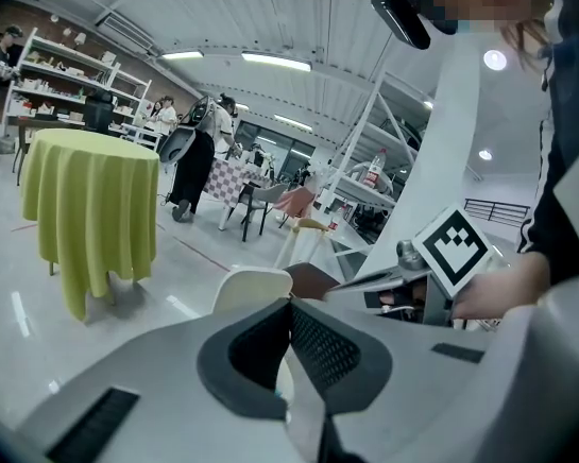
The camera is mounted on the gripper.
does the surface at x=354, y=136 exceed 0.7 m in distance from the camera
Yes or no? -> Yes.
Estimate the distance between the camera and the surface at x=423, y=275. -> 0.12 m.
Measure the straight-line distance from the surface at x=269, y=275 to the surface at x=340, y=277. -> 1.44 m.
Which is further off, the surface at x=353, y=264 or the surface at x=201, y=155? -> The surface at x=353, y=264.
In terms of depth, which comes first from the camera: the surface at x=340, y=277 or the surface at x=269, y=275? -> The surface at x=269, y=275.
Straight-line distance, the surface at x=247, y=194 to the surface at x=423, y=275? -> 1.77 m.
